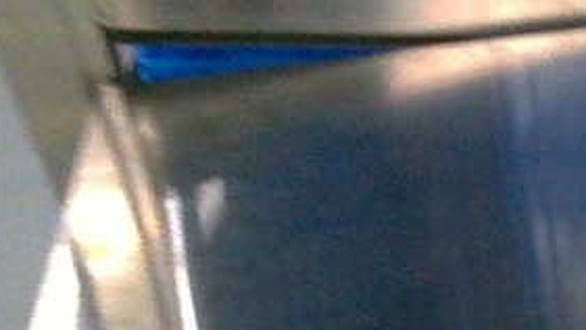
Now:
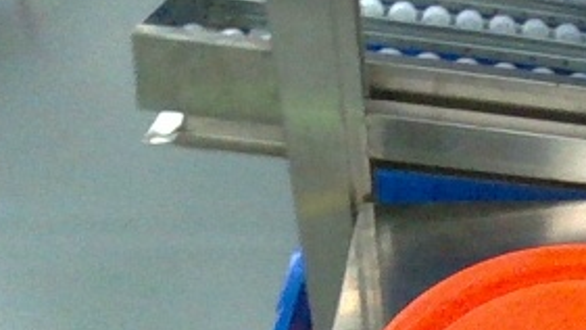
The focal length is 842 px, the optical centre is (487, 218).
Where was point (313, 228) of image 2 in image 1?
[48, 126]
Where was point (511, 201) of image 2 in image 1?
[291, 65]
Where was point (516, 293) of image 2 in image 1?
moved
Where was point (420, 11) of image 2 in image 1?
out of view
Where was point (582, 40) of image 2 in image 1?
out of view
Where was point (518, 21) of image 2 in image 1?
out of view
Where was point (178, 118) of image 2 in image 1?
out of view
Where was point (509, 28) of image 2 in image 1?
out of view
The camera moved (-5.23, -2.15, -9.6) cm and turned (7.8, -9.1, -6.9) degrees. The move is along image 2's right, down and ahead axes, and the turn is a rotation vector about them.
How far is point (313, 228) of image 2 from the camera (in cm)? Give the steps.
In image 1: (48, 126)
Lens distortion: small
Corrected for the turn = (48, 126) rotated by (-7.8, 9.1, 6.9) degrees = (215, 203)
Disparity in x = 215 − 313 = -98 px
Pixels from centre = 215 − 487 = -272 px
Depth = (focal length × move right − pixels from centre × move ahead) ÷ disparity = (842 × (-5.23) − (-272) × (-9.6)) ÷ (-98) = (-4403.66 − 2611.2) ÷ (-98) = -7014.86 ÷ (-98) = 71.6 cm
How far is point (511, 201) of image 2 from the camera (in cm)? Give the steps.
In image 1: (291, 65)
Lens distortion: small
Corrected for the turn = (291, 65) rotated by (-7.8, 9.1, 6.9) degrees = (442, 170)
Disparity in x = 442 − 511 = -69 px
Pixels from centre = 442 − 487 = -45 px
Depth = (focal length × move right − pixels from centre × move ahead) ÷ disparity = (842 × (-5.23) − (-45) × (-9.6)) ÷ (-69) = (-4403.66 − 432) ÷ (-69) = -4835.66 ÷ (-69) = 70.1 cm
